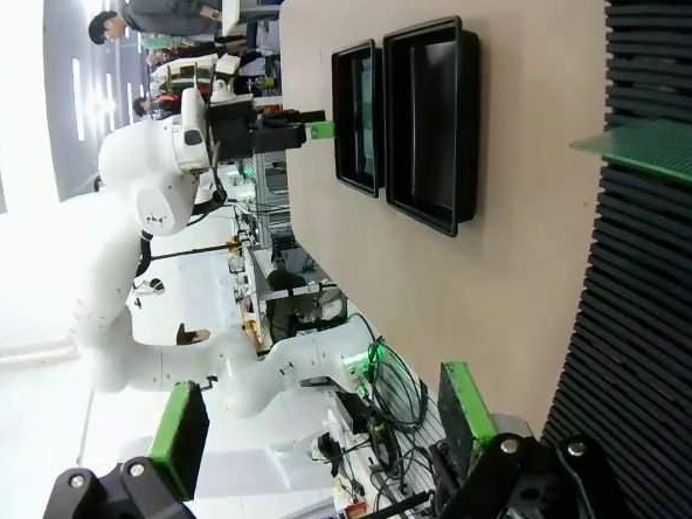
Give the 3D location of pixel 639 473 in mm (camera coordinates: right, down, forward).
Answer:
(185, 133, 195)

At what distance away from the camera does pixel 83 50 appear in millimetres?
4081

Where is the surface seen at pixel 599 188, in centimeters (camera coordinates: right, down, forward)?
(16.4, -4.7, 23.9)

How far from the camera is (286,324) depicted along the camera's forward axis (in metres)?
3.049

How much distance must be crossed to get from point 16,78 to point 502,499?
4520mm

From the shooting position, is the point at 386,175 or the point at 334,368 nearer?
the point at 386,175

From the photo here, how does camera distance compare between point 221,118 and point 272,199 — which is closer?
point 221,118

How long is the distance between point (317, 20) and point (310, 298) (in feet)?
8.470

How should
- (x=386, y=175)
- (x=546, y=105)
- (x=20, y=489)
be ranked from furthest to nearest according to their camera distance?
(x=20, y=489) > (x=386, y=175) > (x=546, y=105)

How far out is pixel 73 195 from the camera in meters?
3.834

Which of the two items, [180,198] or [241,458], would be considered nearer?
[180,198]

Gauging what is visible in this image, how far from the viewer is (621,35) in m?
0.174

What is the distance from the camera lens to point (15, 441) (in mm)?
2684

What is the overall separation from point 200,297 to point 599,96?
103.66 inches

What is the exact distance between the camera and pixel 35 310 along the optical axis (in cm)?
351.4

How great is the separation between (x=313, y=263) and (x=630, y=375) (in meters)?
3.268

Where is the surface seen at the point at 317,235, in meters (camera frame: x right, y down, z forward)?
(-0.059, -0.050, 0.876)

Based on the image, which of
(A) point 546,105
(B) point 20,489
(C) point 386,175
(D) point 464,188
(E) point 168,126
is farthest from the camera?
(B) point 20,489

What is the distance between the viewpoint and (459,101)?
319mm

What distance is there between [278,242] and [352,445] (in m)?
1.636

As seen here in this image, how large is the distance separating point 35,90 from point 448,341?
4.291m

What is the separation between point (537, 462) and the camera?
89mm

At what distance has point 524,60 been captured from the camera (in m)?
0.276
